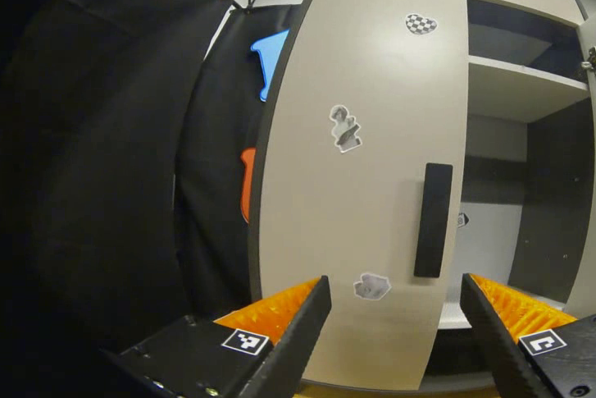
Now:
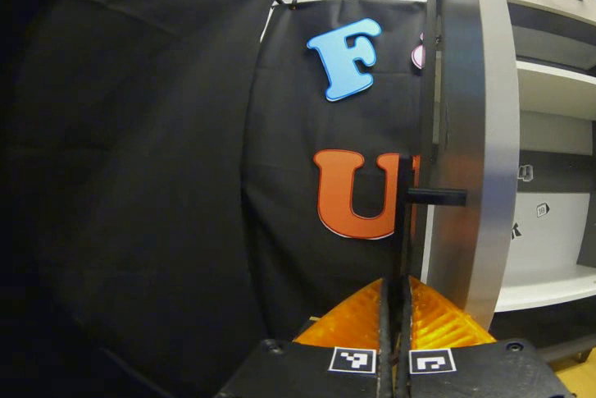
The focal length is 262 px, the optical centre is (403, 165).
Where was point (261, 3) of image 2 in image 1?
[218, 8]
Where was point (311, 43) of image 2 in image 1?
[254, 46]
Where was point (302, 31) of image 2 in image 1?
[249, 34]
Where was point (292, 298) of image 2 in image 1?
[217, 288]
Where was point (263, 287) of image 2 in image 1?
[195, 278]
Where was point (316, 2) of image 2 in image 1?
[269, 6]
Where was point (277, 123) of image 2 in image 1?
[214, 120]
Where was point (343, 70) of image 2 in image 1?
hidden
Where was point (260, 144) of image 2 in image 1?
[198, 140]
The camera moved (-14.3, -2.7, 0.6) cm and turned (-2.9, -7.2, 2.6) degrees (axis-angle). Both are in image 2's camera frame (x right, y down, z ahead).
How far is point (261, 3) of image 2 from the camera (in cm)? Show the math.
Match in image 1: (218, 8)
Lens distortion: too large to triangulate
Depth by eye: about 65.2 cm
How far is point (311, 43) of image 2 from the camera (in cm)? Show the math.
Match in image 1: (254, 46)
Lens distortion: too large to triangulate
Depth by eye: about 77.3 cm
